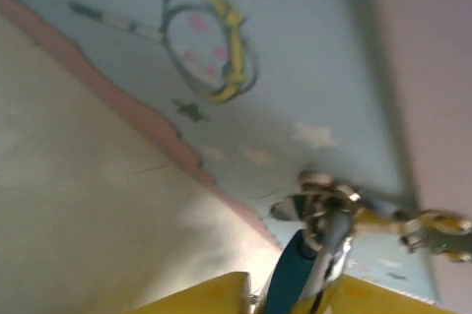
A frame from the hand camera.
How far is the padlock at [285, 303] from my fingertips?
about 2.0 cm
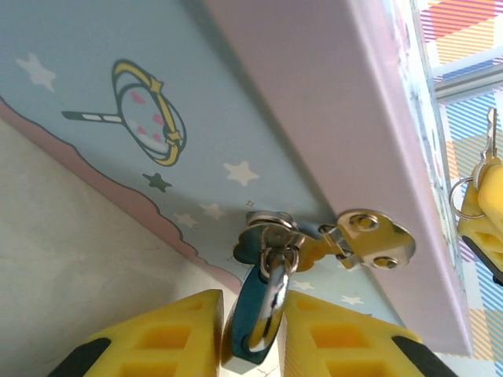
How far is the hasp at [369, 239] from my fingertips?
about 4.5 cm
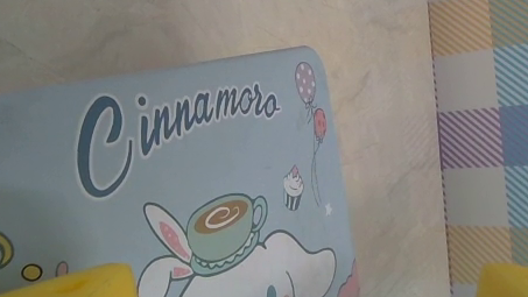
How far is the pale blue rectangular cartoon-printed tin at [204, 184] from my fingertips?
about 5.2 cm
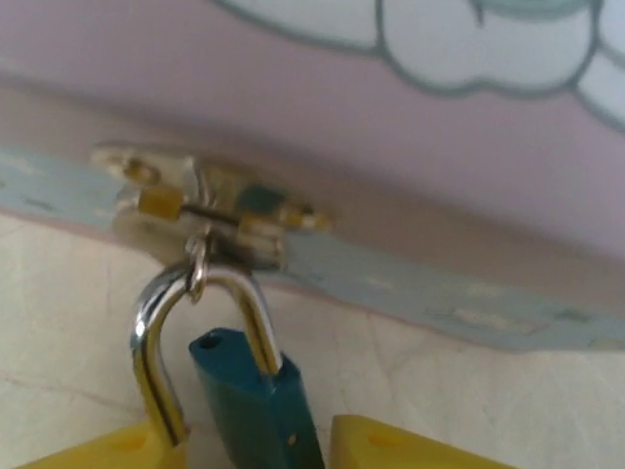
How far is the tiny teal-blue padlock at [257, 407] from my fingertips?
about 1.7 cm
